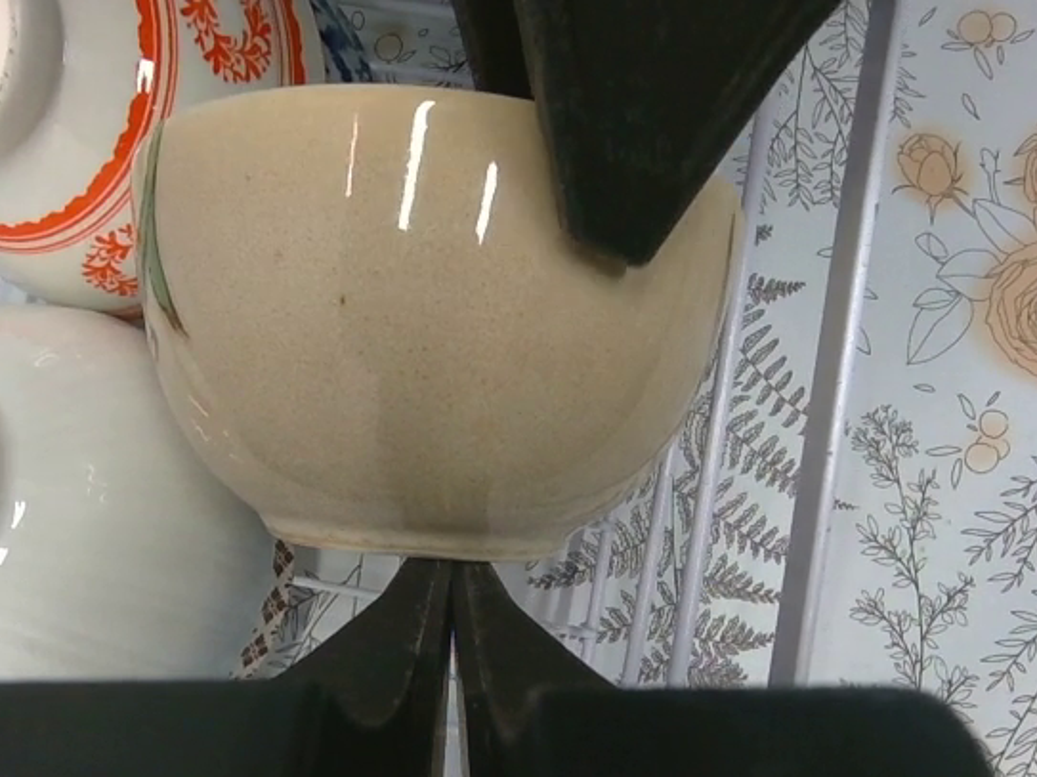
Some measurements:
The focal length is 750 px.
(1) The beige bowl at (x=438, y=344) less wide than 0.2 m?
A) No
B) Yes
Solution: B) Yes
(2) What's the straight distance from the white bowl at (x=37, y=497) over to the red-patterned bowl at (x=113, y=115)?
A) 0.08 m
B) 0.13 m
C) 0.22 m
D) 0.04 m
Solution: A) 0.08 m
